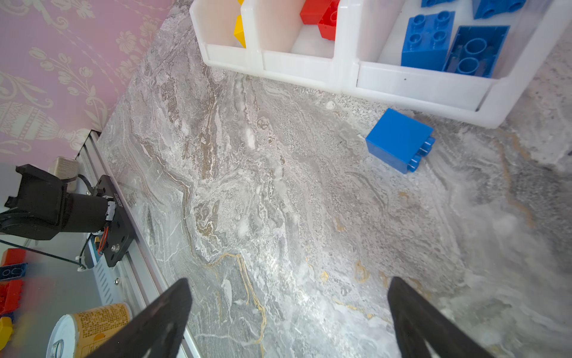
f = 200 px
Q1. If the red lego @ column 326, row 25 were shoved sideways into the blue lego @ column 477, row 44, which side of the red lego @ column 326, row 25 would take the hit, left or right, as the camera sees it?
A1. right

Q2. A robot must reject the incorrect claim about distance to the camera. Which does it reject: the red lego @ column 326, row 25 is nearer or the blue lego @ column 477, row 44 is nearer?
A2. the red lego is nearer

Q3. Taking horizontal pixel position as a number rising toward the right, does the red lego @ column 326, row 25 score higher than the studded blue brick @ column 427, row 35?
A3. no

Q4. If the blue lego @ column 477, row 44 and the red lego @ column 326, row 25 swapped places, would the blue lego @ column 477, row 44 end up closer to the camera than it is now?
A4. no

